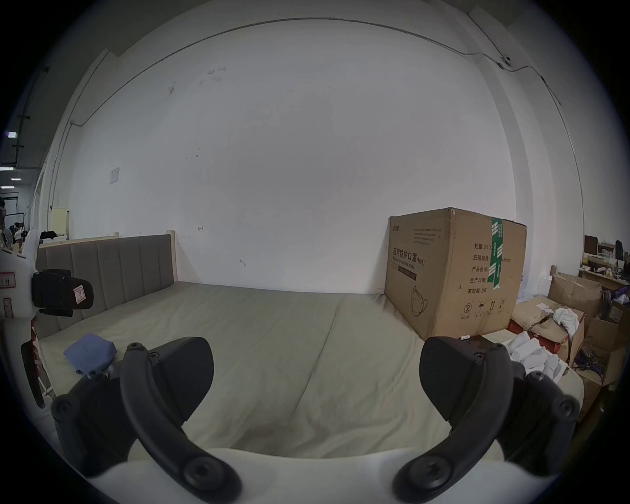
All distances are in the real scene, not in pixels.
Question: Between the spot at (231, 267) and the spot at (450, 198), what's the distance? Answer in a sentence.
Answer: The actual distance between the spot at (231, 267) and the spot at (450, 198) is close to 62 inches.

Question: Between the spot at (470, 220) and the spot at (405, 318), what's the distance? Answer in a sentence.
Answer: The actual distance between the spot at (470, 220) and the spot at (405, 318) is close to 21 inches.

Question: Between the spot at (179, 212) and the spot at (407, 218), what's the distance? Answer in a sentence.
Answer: The actual distance between the spot at (179, 212) and the spot at (407, 218) is close to 59 inches.

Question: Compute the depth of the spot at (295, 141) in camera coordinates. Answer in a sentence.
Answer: The image puts the spot at (295, 141) at a depth of 42 inches.

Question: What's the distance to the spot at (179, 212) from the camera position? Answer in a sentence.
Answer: By my estimate, the spot at (179, 212) is 45 inches from the camera.

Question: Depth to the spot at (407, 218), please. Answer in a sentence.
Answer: The camera is separated from the spot at (407, 218) by 34 inches.

